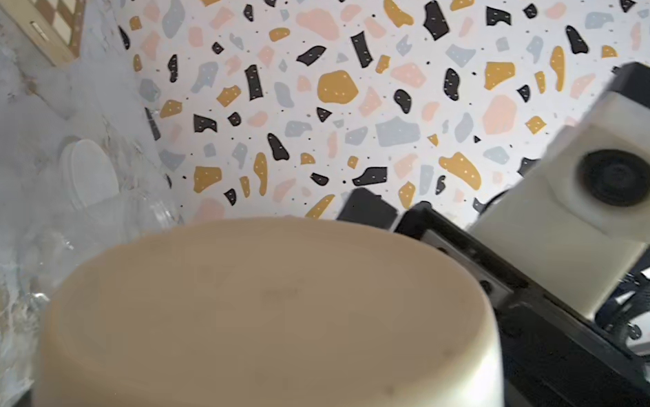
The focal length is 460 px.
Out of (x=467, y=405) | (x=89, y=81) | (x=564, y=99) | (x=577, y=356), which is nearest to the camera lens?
(x=467, y=405)

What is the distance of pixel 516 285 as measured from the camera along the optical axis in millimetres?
192

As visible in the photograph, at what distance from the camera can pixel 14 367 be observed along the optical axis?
31.9cm

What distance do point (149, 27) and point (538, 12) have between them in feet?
2.019

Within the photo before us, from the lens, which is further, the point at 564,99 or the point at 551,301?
the point at 564,99

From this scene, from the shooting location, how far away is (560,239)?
0.181 m

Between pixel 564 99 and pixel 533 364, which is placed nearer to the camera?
pixel 533 364

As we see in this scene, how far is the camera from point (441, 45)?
729 mm

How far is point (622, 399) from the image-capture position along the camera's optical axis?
17.5cm

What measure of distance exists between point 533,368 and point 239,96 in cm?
62.8

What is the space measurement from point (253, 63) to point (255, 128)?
98 mm

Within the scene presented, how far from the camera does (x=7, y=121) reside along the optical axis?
0.362 metres

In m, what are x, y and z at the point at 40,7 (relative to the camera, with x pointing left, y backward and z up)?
(0.274, -0.398, 0.174)

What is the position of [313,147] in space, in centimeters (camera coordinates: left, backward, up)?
(2.3, -75.0, 8.7)

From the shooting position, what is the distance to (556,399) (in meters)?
0.183

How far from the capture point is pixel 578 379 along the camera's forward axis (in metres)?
0.178

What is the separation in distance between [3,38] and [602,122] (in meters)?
0.456

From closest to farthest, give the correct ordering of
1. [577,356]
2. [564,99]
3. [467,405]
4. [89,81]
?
1. [467,405]
2. [577,356]
3. [89,81]
4. [564,99]

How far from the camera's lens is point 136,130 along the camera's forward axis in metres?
0.622

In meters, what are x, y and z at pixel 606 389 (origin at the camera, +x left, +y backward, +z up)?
(-0.093, -0.176, -0.057)

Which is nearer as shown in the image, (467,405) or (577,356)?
(467,405)

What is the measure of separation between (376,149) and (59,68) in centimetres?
47.4

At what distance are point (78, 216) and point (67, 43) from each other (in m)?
0.168
